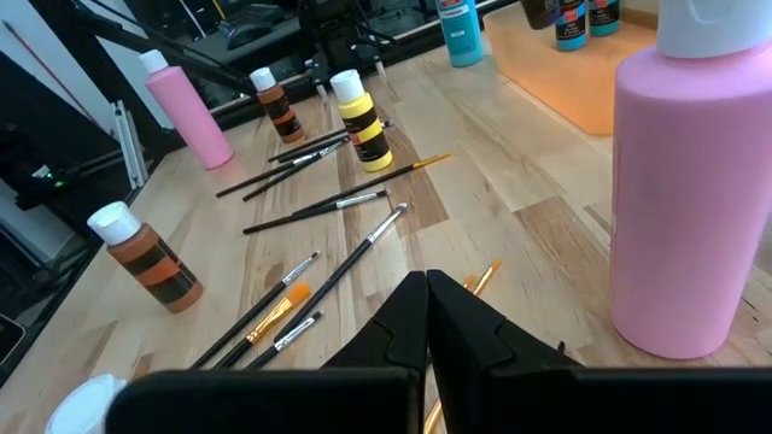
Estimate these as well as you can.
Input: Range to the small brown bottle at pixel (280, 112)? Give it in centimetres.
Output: I'd say 52.5cm.
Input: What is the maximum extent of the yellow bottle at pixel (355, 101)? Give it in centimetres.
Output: Estimated 10.1cm.
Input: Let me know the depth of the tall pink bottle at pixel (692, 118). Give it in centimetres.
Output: It's about 11.6cm away.
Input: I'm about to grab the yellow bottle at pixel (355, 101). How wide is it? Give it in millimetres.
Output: It measures about 33mm.
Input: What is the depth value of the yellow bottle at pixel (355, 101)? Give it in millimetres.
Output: That's 367mm.
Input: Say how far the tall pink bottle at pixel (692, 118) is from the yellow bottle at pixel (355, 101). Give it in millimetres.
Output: roughly 291mm
